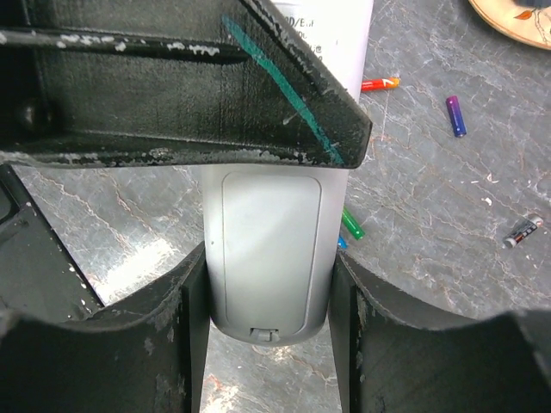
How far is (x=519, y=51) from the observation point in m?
0.38

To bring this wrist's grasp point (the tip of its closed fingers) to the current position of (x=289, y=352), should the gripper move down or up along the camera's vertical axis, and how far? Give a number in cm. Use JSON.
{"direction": "down", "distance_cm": 11.0}

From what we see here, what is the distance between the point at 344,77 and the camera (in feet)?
0.28

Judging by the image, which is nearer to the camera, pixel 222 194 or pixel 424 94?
pixel 222 194

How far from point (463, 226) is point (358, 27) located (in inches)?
12.00

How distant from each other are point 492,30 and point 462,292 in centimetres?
29.8

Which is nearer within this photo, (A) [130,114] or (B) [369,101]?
(A) [130,114]

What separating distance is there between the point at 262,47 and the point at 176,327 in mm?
65

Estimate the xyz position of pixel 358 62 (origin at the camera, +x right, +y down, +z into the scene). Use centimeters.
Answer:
(2.1, -3.7, 8.5)

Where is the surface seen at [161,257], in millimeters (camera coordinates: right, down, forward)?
(-103, 46, 307)

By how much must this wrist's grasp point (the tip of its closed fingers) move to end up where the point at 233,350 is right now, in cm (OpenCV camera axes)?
(-3.3, 10.7, 14.4)

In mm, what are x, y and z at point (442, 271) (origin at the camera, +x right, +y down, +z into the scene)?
(160, 61, 318)

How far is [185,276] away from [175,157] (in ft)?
0.14

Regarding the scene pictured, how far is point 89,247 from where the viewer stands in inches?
12.03

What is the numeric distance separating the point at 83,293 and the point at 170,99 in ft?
0.94

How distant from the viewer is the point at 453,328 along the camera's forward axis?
0.04 metres

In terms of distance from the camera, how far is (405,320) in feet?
0.21

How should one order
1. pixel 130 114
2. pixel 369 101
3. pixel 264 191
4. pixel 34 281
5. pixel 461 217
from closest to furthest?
pixel 130 114
pixel 264 191
pixel 34 281
pixel 461 217
pixel 369 101

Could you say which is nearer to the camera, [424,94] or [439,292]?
[439,292]

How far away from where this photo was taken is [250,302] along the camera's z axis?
11.2 cm

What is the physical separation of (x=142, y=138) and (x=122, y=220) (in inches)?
10.38

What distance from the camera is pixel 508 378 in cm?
3.6

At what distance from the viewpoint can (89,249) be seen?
0.30 meters

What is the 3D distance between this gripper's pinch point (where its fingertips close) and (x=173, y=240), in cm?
18.6

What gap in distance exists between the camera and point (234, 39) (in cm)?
6.8

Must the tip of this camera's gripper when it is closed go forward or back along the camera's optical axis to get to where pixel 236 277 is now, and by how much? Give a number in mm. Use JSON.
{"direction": "back", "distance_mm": 40}

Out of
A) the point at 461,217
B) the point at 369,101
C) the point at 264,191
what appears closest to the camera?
the point at 264,191
